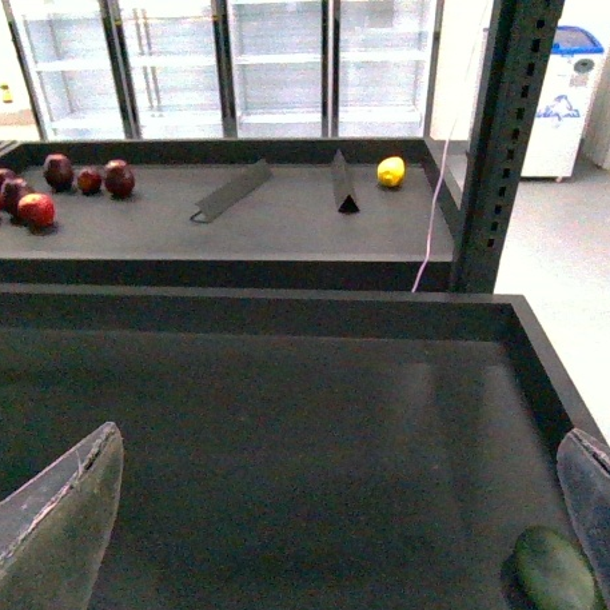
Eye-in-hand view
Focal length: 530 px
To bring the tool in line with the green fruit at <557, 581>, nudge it right.
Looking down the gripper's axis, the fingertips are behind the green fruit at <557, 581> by 0.202 m.
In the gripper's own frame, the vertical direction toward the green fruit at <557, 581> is down.
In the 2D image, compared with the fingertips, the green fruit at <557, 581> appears lower.
